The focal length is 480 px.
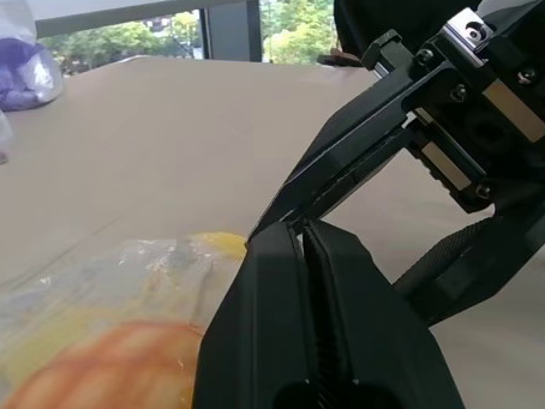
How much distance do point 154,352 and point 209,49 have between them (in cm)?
109.6

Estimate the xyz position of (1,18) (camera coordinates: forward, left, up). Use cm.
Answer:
(48.0, 28.4, 19.6)

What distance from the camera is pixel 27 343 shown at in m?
0.19

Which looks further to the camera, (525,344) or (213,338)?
(525,344)

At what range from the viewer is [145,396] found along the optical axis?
11.0 centimetres

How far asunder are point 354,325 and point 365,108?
9.1 centimetres

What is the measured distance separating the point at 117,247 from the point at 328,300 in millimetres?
199

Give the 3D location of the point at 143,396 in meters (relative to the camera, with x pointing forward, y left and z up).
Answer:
(0.110, 0.030, -0.045)

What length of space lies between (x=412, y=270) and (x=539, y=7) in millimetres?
81

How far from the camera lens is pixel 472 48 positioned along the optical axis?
13.4 cm

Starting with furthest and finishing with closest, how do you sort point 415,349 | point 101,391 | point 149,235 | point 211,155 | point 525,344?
point 211,155
point 149,235
point 525,344
point 101,391
point 415,349

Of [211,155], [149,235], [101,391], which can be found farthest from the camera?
[211,155]

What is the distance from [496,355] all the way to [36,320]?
0.18 m

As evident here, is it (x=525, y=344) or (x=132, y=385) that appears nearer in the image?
(x=132, y=385)

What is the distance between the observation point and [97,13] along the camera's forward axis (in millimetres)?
779

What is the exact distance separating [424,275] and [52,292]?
0.17 metres

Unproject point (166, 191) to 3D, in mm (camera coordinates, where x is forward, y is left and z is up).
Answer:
(305, 69, 8)

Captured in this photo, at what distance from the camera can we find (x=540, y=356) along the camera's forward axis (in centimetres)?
17.5

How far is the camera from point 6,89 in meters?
0.47

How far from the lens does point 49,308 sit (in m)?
0.20

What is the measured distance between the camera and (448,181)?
160 millimetres

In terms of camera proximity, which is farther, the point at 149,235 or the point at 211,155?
the point at 211,155

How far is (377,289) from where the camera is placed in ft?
0.24
